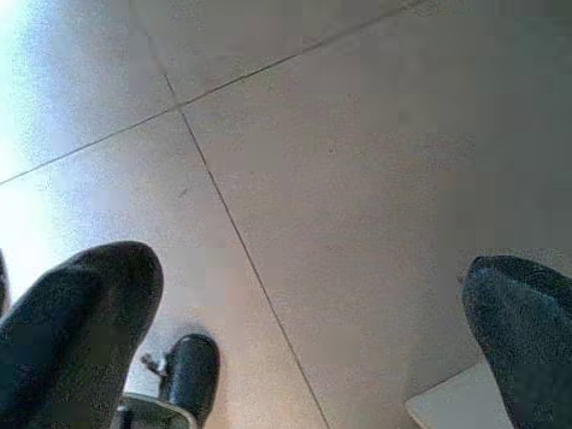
Prompt: Depth order question: does the spot at pixel (x=46, y=57) come after the spot at pixel (x=503, y=299) going away from the camera? Write 1 for yes and 0 for no.
Response: 1

Prompt: Between the spot at pixel (x=151, y=111) and the spot at pixel (x=46, y=57), what's the distance? Give it in centimetres. Roughly is fine. Just the number.
Response: 15

Prompt: How far off is the spot at pixel (x=376, y=359) from whoever took this picture? Give it in centimetres. Roughly is fine. Just the number.
Response: 64

